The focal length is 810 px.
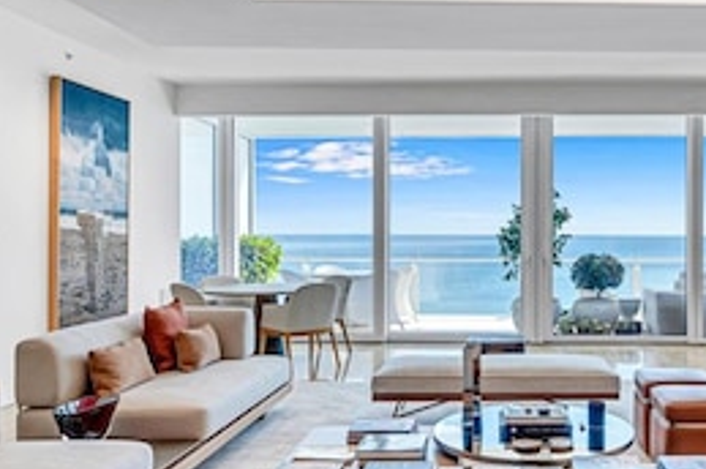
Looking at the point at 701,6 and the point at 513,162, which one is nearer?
the point at 701,6

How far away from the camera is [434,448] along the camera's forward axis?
11.8 feet

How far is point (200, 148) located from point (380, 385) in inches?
217

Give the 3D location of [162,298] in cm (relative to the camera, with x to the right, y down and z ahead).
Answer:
(-189, 67, 904)

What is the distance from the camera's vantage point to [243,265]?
9931 millimetres

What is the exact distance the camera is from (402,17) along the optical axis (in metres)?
5.68

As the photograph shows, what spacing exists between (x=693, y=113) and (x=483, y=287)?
3.08 metres

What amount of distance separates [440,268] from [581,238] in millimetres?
1730

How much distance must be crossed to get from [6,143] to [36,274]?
1026 millimetres

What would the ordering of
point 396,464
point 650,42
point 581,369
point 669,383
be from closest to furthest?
point 396,464
point 669,383
point 581,369
point 650,42

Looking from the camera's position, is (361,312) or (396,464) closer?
(396,464)

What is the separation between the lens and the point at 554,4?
524cm

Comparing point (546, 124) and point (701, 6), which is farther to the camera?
point (546, 124)

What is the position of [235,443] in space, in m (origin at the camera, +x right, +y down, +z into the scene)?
(-0.65, 1.26, 5.10)

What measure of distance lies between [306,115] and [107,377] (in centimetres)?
501

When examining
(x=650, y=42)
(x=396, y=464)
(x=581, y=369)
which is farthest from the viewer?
(x=650, y=42)

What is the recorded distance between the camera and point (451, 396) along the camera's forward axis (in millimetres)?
5237

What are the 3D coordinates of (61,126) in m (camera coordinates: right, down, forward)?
(-2.23, -0.86, 7.06)

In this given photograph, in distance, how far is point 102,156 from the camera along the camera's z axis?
25.3 ft

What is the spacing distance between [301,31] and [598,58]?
2.83 m

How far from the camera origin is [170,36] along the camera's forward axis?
6.72 m

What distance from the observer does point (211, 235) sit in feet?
33.0

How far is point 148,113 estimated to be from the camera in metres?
8.77
